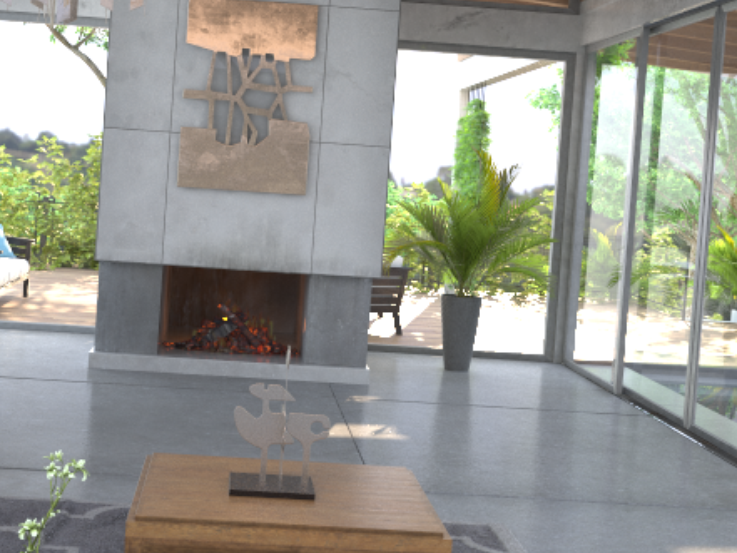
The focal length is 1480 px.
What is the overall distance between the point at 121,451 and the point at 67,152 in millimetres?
5469

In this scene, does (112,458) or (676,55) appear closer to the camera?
(112,458)

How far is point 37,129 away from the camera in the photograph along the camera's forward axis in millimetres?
12446

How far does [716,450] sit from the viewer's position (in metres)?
8.93

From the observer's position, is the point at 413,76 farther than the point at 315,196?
Yes

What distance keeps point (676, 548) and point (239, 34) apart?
5.40 meters

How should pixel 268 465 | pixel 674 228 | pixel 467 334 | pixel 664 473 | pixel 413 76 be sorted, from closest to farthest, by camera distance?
pixel 268 465 → pixel 664 473 → pixel 674 228 → pixel 467 334 → pixel 413 76

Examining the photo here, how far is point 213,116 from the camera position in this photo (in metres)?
10.4

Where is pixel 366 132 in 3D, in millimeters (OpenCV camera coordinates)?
(-14, -1026, 10552)

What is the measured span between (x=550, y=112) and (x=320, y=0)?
310 cm

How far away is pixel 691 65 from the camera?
10061 millimetres

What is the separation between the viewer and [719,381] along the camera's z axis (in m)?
9.12

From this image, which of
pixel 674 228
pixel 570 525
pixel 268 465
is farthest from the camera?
pixel 674 228

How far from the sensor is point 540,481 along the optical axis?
759 cm

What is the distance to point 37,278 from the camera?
1254cm

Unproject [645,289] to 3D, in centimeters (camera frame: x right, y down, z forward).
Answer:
(200, 9, 1082)

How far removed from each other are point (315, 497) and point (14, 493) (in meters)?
1.88

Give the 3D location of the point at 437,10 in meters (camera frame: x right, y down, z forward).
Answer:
(0.58, -2.27, 12.62)

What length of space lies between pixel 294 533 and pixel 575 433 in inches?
185

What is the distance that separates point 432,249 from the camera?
12.3 m

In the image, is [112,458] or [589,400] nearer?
[112,458]

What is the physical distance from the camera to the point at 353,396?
10.0m

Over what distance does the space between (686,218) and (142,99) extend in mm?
3832
